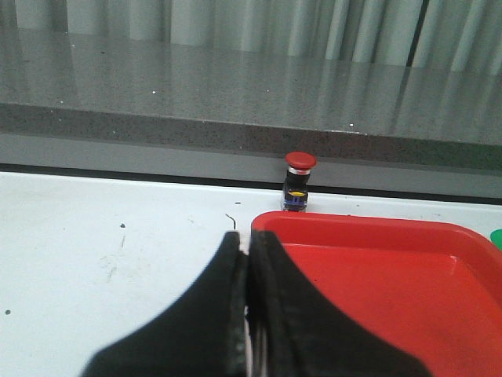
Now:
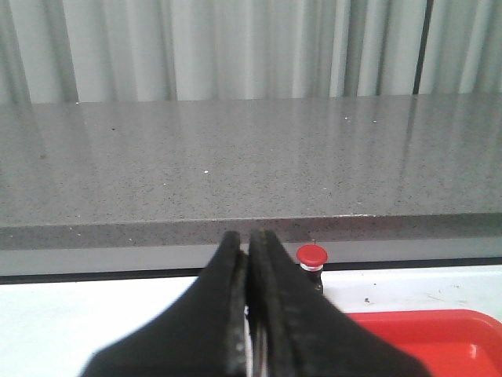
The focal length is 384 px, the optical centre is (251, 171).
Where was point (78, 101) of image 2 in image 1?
[66, 31]
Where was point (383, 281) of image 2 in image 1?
[367, 203]
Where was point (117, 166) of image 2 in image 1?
[104, 76]
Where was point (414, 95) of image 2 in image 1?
[408, 67]
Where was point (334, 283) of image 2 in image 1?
[317, 201]
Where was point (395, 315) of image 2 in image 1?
[378, 219]
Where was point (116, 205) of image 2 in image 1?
[101, 99]
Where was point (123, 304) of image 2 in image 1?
[100, 195]
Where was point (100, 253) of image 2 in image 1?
[80, 145]
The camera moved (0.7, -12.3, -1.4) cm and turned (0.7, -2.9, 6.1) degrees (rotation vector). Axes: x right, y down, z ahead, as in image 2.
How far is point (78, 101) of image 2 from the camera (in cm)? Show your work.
In image 1: (66, 31)
Lens distortion: small
Without the rotation = (66, 31) rotated by (-0.7, 2.9, -6.1) degrees = (77, 58)
Disparity in y = 58 - 101 = -43 px
Pixels from centre = 58 - 171 = -113 px
Depth = (focal length * move down - pixels from centre * move ahead) / disparity = (384 * (-12.3) - (-113) * (-1.4)) / (-43) = (-4723.2 - 158.2) / (-43) = -4881.4 / (-43) = 113.5 cm
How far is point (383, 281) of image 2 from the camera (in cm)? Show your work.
In image 1: (367, 203)
Lens distortion: small
Without the rotation = (367, 203) rotated by (-0.7, 2.9, -6.1) degrees = (392, 195)
Disparity in y = 195 - 281 = -86 px
Pixels from centre = 195 - 171 = 24 px
Depth = (focal length * move down - pixels from centre * move ahead) / disparity = (384 * (-12.3) - 24 * (-1.4)) / (-86) = (-4723.2 - (-33.6)) / (-86) = -4689.6 / (-86) = 54.5 cm
